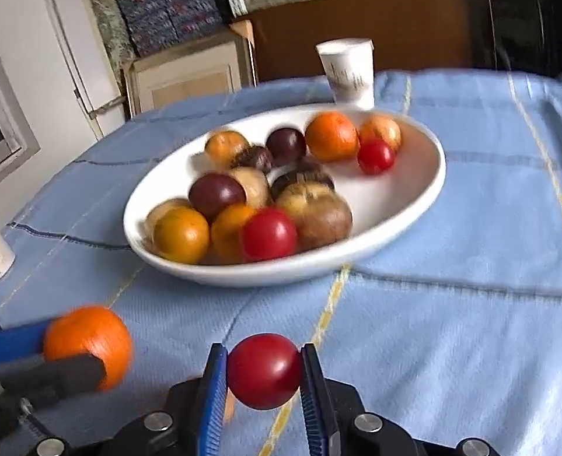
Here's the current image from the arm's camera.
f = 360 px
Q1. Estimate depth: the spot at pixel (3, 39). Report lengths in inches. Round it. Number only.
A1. 37

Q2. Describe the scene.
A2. A white oval bowl holding round orange, red, brown and dark purple items sits on a table with a blue cloth. A gripper in the foreground has a round red item between its fingers, and an orange item is near the left edge. A white cup stands behind the bowl.

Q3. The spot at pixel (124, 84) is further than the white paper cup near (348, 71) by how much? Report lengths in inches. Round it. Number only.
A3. 42

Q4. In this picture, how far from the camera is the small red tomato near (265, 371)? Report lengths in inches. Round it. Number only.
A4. 4

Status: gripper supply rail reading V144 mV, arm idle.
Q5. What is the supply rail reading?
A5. V144 mV

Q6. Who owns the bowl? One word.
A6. Unknown

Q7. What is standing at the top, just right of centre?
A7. A white cup

